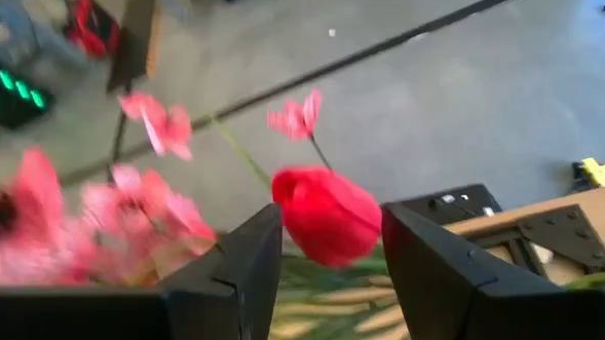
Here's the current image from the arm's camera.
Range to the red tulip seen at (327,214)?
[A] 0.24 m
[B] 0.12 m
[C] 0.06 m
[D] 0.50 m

[B]

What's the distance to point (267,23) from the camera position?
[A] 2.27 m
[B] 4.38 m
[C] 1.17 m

[A]

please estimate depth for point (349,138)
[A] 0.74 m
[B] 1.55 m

[B]

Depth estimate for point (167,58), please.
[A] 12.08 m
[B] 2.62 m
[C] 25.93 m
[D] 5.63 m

[B]

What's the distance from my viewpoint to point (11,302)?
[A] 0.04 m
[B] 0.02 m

[A]

